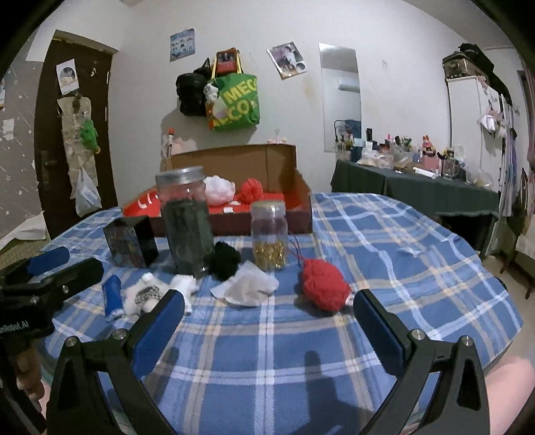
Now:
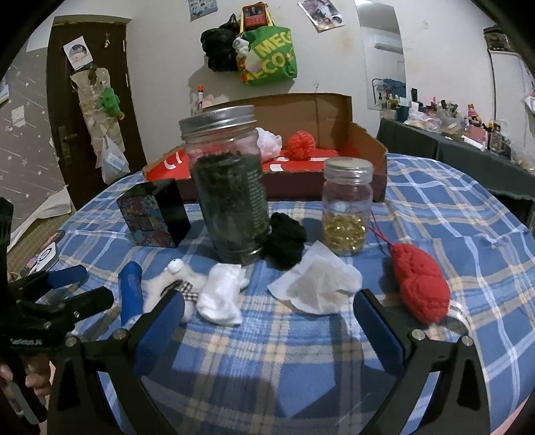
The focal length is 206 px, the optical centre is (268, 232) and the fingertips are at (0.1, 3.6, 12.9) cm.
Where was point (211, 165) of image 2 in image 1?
[174, 206]
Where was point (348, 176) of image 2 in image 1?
[268, 213]
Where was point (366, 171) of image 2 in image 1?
[280, 208]
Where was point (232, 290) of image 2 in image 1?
[186, 290]
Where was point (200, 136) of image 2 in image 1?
[169, 185]
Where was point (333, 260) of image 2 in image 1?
[257, 272]
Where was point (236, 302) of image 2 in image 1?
[188, 298]
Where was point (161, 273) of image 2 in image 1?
[136, 283]
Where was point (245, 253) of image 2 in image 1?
[197, 270]
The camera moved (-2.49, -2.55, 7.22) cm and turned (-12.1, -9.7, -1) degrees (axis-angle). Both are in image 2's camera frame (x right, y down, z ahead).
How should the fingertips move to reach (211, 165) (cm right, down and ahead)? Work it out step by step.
In image 1: (174, 206)
Lens distortion: small
Corrected for the turn = (174, 206) rotated by (12.1, 9.7, 1) degrees = (211, 162)
Parallax in y = 162 - 165 = -3 px, too small to triangulate
Estimated depth ≈ 13.0 cm
Right of the camera ≈ -3.9 cm
Down from the camera ≈ -4.6 cm
From the fingertips = (right, down, depth) - fingertips = (-3.9, -4.6, 13.0) - (0.1, 3.6, 12.9) = (-4.0, -8.2, 0.1) cm
Is that point where the fingertips would close? no
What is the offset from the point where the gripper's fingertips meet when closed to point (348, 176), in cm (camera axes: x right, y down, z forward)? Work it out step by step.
In image 1: (268, 213)
Lens distortion: too large to triangulate
Estimated depth ≈ 14.1 cm
Right of the camera ≈ 6.0 cm
Down from the camera ≈ -4.2 cm
From the fingertips = (right, down, depth) - fingertips = (6.0, -4.2, 14.1) - (0.1, 3.6, 12.9) = (5.9, -7.8, 1.2) cm
Is that point where the fingertips would close? no
